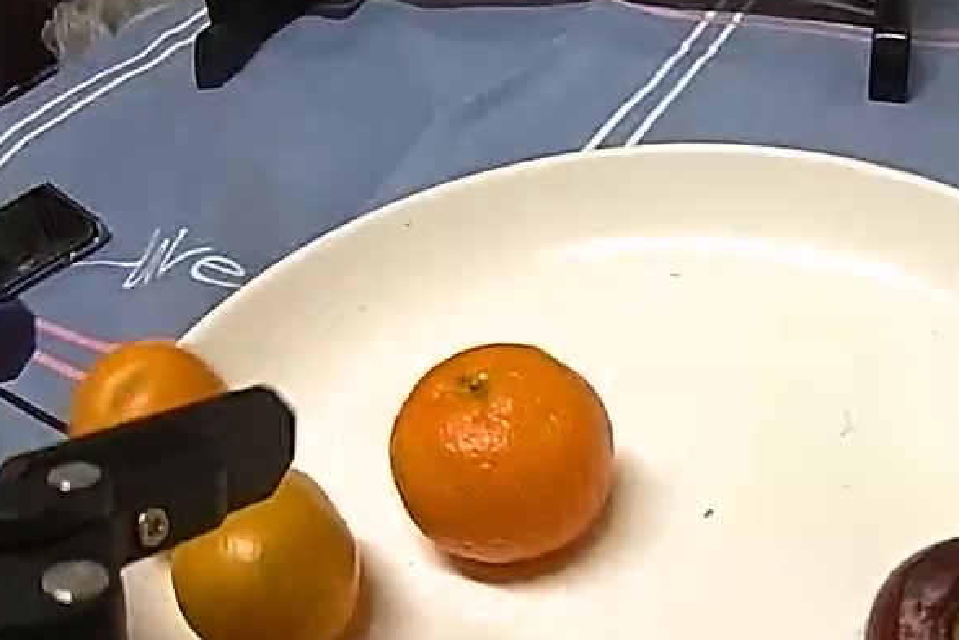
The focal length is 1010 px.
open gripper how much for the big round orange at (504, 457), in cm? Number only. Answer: 4.5
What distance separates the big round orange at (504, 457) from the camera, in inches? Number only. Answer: 7.6
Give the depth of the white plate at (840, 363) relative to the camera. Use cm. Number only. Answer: 24.6
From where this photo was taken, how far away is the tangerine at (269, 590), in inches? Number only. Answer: 7.1
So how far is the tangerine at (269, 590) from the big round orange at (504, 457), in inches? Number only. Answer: 2.0
